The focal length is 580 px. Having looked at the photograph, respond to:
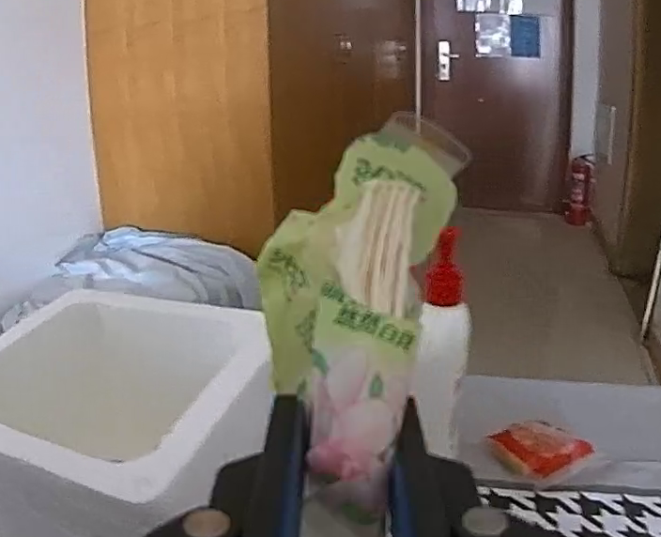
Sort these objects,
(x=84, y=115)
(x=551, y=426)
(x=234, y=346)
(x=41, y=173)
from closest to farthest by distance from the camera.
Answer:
(x=234, y=346) → (x=551, y=426) → (x=41, y=173) → (x=84, y=115)

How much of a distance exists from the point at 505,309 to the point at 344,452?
8.016ft

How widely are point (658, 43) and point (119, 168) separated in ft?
7.643

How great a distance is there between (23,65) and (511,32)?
3062mm

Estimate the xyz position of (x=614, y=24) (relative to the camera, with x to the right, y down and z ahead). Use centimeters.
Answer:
(157.8, -136.0, 272.4)

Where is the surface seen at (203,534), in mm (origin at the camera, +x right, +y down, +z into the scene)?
(-19, 39, 76)

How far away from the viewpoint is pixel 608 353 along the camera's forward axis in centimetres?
200.8

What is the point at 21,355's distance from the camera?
324mm

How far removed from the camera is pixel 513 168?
3710 mm

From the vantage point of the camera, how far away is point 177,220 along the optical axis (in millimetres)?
1627

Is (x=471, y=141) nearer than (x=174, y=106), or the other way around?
(x=174, y=106)

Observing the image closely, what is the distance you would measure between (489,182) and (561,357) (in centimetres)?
200.1

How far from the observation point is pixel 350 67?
83.73 inches

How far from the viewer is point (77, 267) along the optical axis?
59.24 inches

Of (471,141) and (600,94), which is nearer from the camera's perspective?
(600,94)

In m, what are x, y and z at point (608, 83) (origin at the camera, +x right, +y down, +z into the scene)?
(1.629, -1.089, 2.974)

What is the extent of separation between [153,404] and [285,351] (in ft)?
0.931

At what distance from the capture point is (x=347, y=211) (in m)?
0.126

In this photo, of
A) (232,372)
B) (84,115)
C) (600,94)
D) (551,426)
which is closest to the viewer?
(232,372)

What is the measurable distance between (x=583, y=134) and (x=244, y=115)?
2833 millimetres

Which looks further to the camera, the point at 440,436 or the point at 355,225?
the point at 440,436

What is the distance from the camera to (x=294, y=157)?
1.629 m

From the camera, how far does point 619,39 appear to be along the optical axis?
8.705 ft
